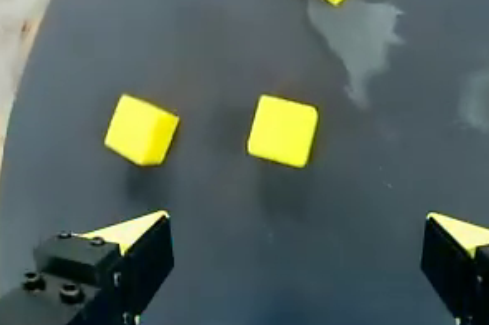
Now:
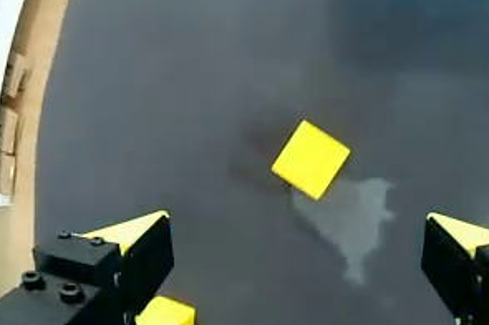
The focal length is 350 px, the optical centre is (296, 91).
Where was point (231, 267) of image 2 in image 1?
[229, 72]
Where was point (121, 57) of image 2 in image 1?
out of view
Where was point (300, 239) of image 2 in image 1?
[306, 49]
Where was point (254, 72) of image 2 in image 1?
out of view
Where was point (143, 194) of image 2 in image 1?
out of view
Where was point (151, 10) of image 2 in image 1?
out of view
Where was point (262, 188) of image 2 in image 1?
out of view
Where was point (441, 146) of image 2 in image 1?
out of view
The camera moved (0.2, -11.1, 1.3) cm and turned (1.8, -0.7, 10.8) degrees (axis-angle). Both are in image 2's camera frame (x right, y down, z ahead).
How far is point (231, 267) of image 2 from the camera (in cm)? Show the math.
Match in image 1: (229, 72)
Lens distortion: too large to triangulate
Estimated depth ≈ 20.2 cm
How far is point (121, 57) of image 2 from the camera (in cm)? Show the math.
Match in image 1: out of view, so can't triangulate
Estimated depth ≈ 23.9 cm
